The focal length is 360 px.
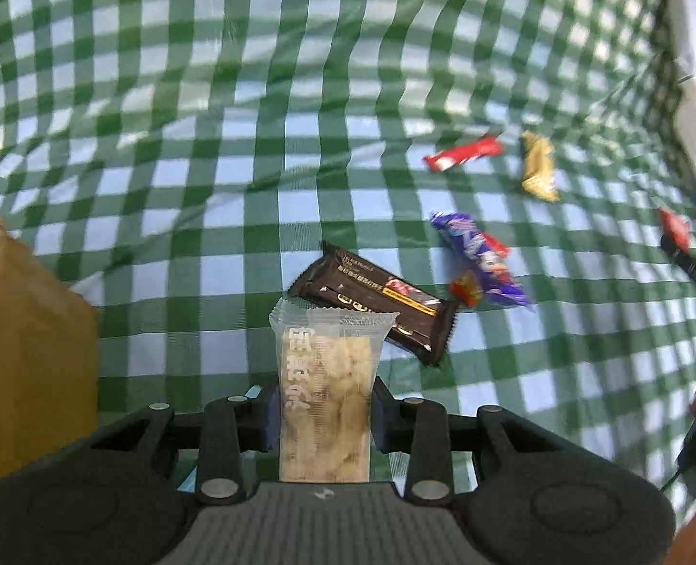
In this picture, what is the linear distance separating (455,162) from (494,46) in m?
0.19

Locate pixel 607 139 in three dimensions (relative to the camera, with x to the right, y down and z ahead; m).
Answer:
(0.398, -0.222, 0.409)

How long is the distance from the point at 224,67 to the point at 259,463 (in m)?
0.35

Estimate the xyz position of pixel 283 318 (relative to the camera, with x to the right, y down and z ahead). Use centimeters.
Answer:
(-2.6, 1.5, 14.5)

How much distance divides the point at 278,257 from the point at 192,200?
3.55 inches

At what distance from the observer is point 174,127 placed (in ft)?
0.96

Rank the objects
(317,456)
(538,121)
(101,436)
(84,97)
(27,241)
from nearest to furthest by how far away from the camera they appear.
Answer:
(101,436)
(317,456)
(27,241)
(84,97)
(538,121)

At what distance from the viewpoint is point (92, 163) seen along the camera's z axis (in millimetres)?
270

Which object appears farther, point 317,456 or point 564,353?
point 564,353

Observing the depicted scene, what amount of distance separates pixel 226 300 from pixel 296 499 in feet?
0.67

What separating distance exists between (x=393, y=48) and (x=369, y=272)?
26.0 cm

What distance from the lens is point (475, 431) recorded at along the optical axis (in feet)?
0.30

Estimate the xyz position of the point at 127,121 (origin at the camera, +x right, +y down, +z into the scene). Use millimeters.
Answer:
(-216, -164, 282)

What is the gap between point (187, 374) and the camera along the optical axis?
0.22 meters

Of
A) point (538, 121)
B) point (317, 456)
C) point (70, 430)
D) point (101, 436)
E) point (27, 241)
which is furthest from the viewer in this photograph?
point (538, 121)

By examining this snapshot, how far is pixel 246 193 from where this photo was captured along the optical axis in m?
0.28

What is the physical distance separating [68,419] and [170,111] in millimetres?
288

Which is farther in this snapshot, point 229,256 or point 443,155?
point 443,155

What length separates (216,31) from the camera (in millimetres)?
282

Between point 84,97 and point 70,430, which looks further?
point 84,97

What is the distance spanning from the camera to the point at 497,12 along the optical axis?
30.8cm

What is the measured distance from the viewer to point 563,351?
26.1 cm

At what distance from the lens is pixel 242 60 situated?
29.9 cm
